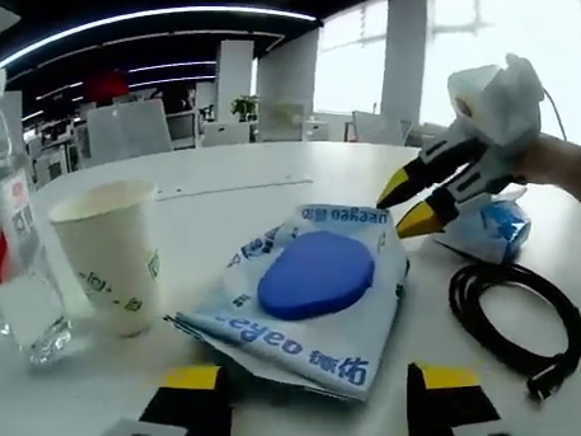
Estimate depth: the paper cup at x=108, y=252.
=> 115 millimetres
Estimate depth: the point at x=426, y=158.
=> 237 millimetres
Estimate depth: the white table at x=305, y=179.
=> 483 millimetres
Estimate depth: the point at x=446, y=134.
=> 227 millimetres
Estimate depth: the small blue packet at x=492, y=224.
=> 209 millimetres
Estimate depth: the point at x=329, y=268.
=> 186 millimetres
